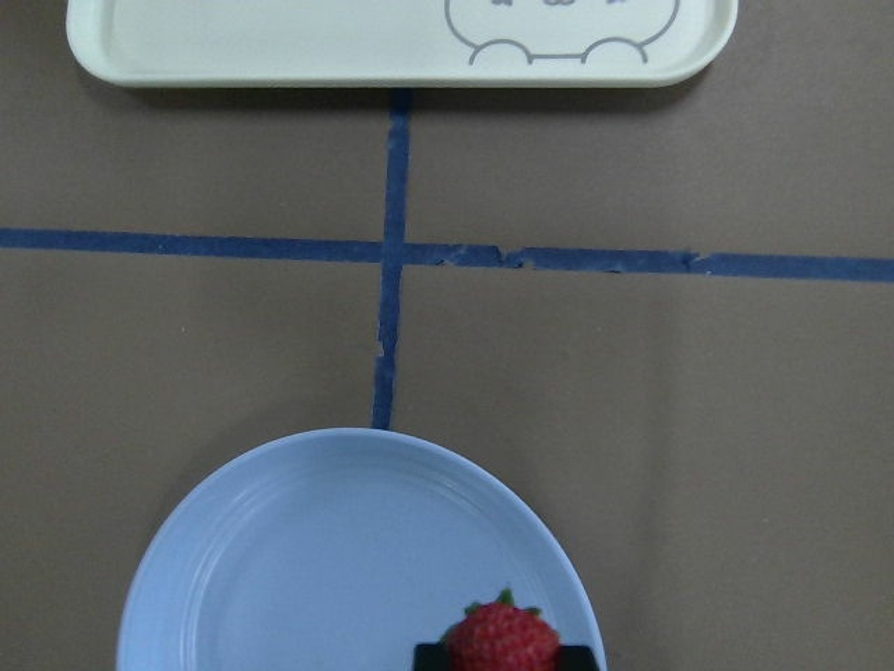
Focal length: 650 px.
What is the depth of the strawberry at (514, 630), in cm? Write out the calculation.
Physical span ≈ 2.5 cm
Edge pixels: (450, 630), (552, 630)
Span in pixels = 552 - 450 = 102 px
Depth = focal length * physical span / span in pixels = 650 * 2.5 / 102 = 15.9 cm
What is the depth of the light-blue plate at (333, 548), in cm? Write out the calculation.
Physical span ≈ 17.3 cm
Edge pixels: (148, 550), (562, 550)
Span in pixels = 562 - 148 = 414 px
Depth = focal length * physical span / span in pixels = 650 * 17.3 / 414 = 27.2 cm
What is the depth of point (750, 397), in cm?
27.1
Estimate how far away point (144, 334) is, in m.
0.307
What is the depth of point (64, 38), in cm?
32.5
